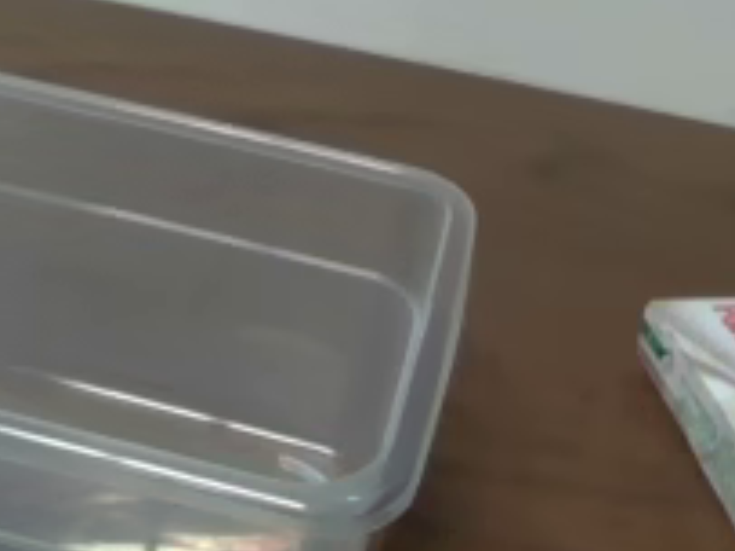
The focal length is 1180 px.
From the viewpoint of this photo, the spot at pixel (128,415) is 364 mm away.
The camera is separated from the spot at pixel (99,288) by 347 mm.
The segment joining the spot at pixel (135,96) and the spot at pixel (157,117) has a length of 236 mm.
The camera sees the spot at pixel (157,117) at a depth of 314 mm.
